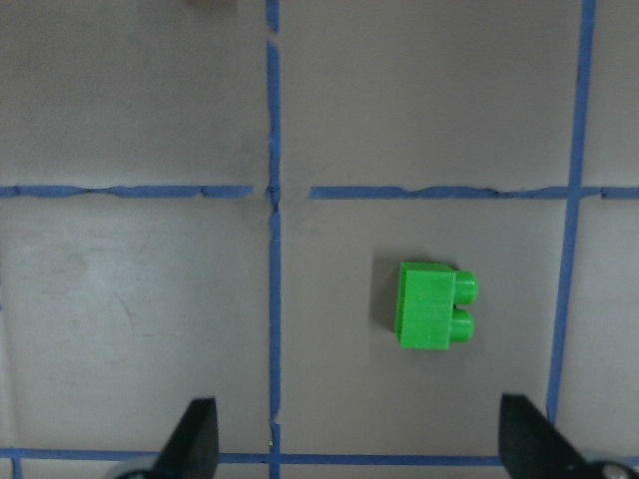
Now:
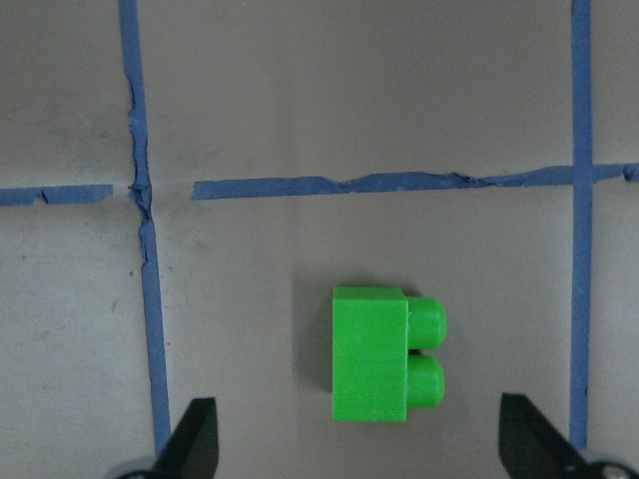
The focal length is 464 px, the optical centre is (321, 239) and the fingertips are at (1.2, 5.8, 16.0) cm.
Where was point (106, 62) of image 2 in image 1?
[255, 99]
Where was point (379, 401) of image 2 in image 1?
[431, 336]
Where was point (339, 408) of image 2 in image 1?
[405, 339]
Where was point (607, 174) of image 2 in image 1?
[590, 192]
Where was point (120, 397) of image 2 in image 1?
[247, 331]
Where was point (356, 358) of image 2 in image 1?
[418, 309]
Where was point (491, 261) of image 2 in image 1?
[508, 248]
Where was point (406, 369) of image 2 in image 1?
[450, 316]
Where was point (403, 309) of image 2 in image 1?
[452, 278]
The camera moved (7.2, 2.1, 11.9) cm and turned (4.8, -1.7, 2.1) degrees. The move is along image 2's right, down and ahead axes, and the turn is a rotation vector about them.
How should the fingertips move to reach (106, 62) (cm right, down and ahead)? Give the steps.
Match in image 1: (255, 99)
Lens distortion: small
Corrected for the turn = (255, 99) rotated by (-4.8, 1.7, -2.1) degrees = (266, 143)
Disparity in x = 266 - 106 = 160 px
Pixels from centre = 266 - 321 = -55 px
Depth = (focal length * move right - pixels from centre * move ahead) / disparity = (464 * 7.2 - (-55) * 11.9) / 160 = (3340.8 - (-654.5)) / 160 = 3995.3 / 160 = 25.0 cm
Right of the camera = (x - centre x) * depth / focal length = (106 - 321) * 25.0 / 464 = -11.6 cm
Down from the camera = (y - centre y) * depth / focal length = (62 - 239) * 25.0 / 464 = -9.5 cm
From the fingertips = (right, down, depth) - fingertips = (-11.6, -9.5, 25.0) - (1.2, 5.8, 16.0) = (-12.8, -15.3, 9.0) cm
If I closed now, would that point be between the fingertips? no
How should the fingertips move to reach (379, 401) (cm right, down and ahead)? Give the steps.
Match in image 1: (431, 336)
Lens distortion: small
Corrected for the turn = (431, 336) rotated by (-4.8, 1.7, -2.1) degrees = (452, 374)
Disparity in x = 452 - 379 = 73 px
Pixels from centre = 452 - 321 = 131 px
Depth = (focal length * move right - pixels from centre * move ahead) / disparity = (464 * 7.2 - 131 * 11.9) / 73 = (3340.8 - 1558.9) / 73 = 1781.9 / 73 = 24.4 cm
Right of the camera = (x - centre x) * depth / focal length = (379 - 321) * 24.4 / 464 = 3.0 cm
Down from the camera = (y - centre y) * depth / focal length = (401 - 239) * 24.4 / 464 = 8.5 cm
From the fingertips = (right, down, depth) - fingertips = (3.0, 8.5, 24.4) - (1.2, 5.8, 16.0) = (1.8, 2.7, 8.4) cm
If I closed now, would that point be between the fingertips? no
